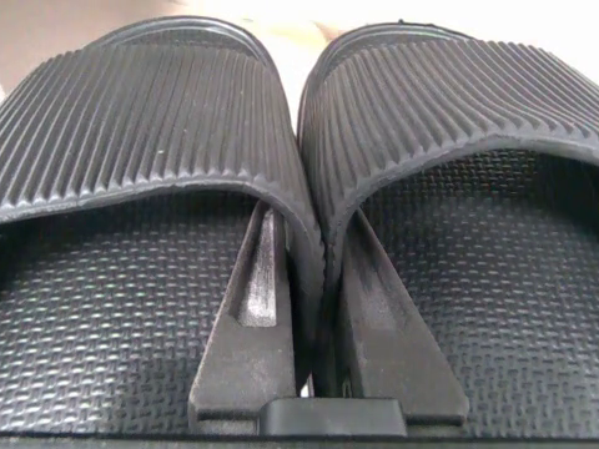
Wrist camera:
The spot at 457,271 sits 16 centimetres from the camera.
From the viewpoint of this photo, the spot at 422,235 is 16 centimetres away.
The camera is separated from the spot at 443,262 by 16 centimetres.
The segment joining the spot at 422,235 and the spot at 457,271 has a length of 2 centimetres.
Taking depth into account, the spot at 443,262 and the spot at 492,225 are 3 centimetres apart.
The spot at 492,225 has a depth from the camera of 17 centimetres.
